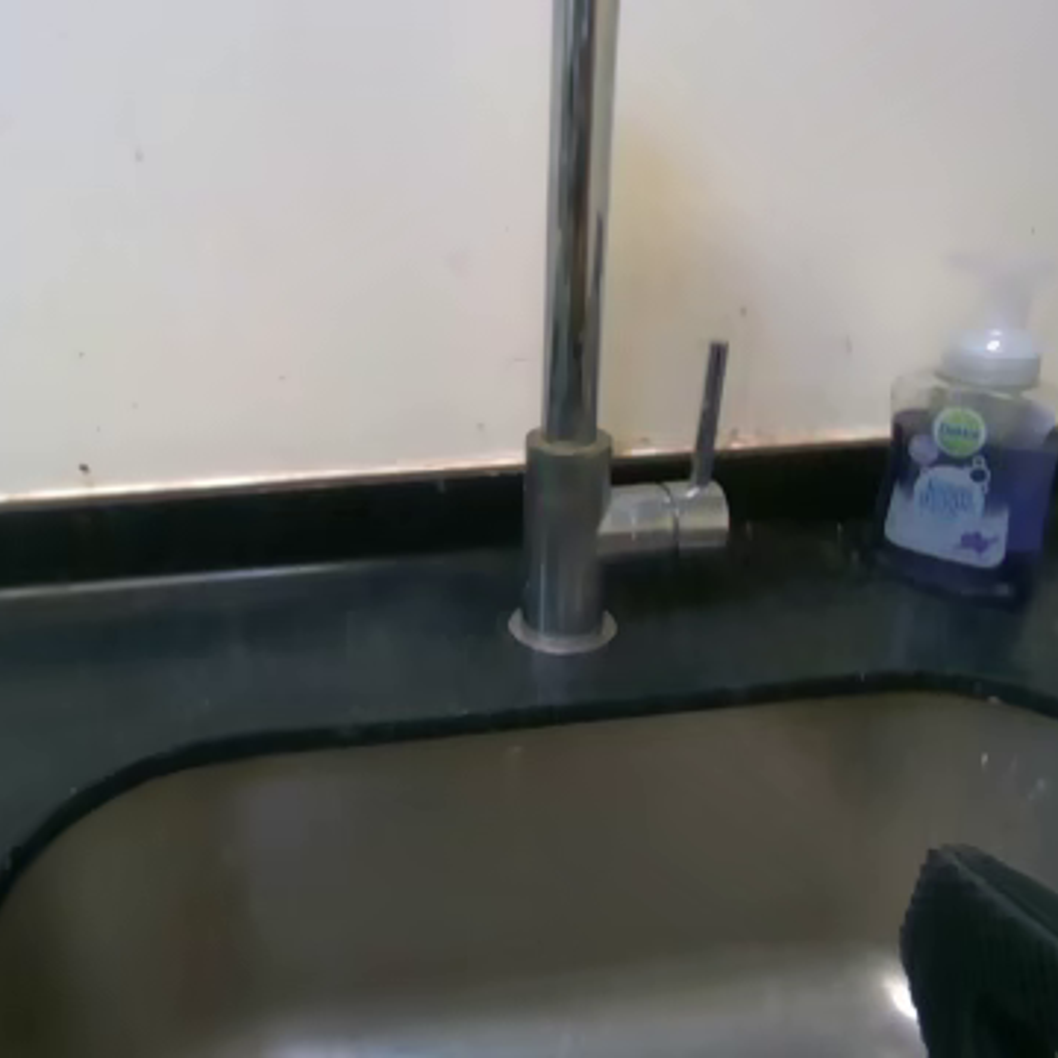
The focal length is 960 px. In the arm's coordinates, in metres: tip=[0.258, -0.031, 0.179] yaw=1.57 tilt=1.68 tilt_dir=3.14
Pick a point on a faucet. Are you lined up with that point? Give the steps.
Faucet: at (577, 327)
Where the gripper would land, going straight down: below the picture
Error right in the picture ~ 0.027 m
Error up in the picture ~ 0.267 m
Picture right, in the arm's axes = (cos(yaw), sin(yaw)) = (cos(1.57), sin(1.57)) = (0.001, 1.000)
Picture up, in the arm's axes = (-sin(yaw), cos(yaw)) = (-1.000, 0.001)
Move = error right * picture right + error up * picture up = 0.027 * (0.001, 1.000) + 0.267 * (-1.000, 0.001) = (-0.267, 0.027) m
Goal = tip + move = (0.258, -0.031) + (-0.267, 0.027) = (-0.009, -0.004) m
Distance to move = sqrt((-0.267)**2 + 0.027**2) = 0.268 m
Lined up (within 0.02 m)? 0.268 >= 0.02, so no
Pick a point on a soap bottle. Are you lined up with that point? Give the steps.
Soap bottle: at (965, 474)
Where the gripper would land, going straight down: below the picture
Error right in the picture ~ 0.183 m
Error up in the picture ~ 0.292 m
Picture right, in the arm's axes = (cos(yaw), sin(yaw)) = (cos(1.57), sin(1.57)) = (0.001, 1.000)
Picture up, in the arm's axes = (-sin(yaw), cos(yaw)) = (-1.000, 0.001)
Move = error right * picture right + error up * picture up = 0.183 * (0.001, 1.000) + 0.292 * (-1.000, 0.001) = (-0.292, 0.183) m
Goal = tip + move = (0.258, -0.031) + (-0.292, 0.183) = (-0.034, 0.152) m
Distance to move = sqrt((-0.292)**2 + 0.183**2) = 0.345 m
Lined up (within 0.02 m)? 0.345 >= 0.02, so no
